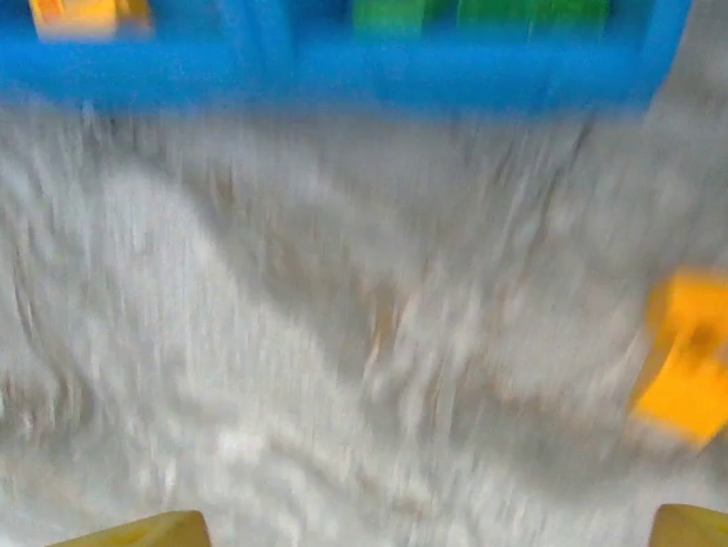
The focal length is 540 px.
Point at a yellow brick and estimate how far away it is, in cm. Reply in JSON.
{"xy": [691, 391], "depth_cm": 20.5}
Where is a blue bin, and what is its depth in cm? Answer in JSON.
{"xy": [213, 51], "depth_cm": 20.9}
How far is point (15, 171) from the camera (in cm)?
27.5
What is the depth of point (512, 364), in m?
0.24
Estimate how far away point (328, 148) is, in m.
0.26
